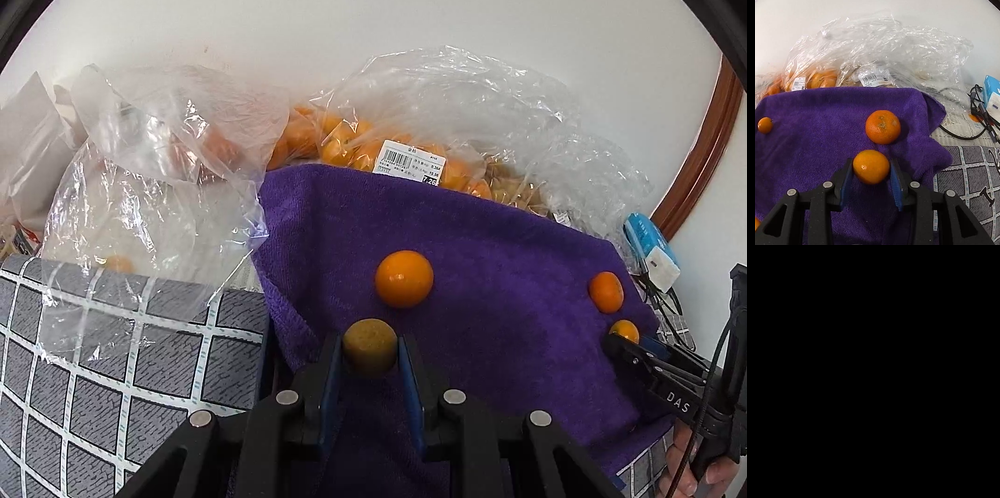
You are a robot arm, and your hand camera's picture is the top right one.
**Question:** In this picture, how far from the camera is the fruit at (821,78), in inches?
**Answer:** ~9.1 inches.

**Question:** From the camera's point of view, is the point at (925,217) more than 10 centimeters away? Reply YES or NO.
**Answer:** NO.

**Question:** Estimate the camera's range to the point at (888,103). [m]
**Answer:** ~0.172 meters.

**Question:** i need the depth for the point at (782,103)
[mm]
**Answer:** ~191 millimeters.

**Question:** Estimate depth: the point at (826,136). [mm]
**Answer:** ~154 millimeters.

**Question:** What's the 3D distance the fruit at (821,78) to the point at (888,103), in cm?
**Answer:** ~16.3 centimeters.

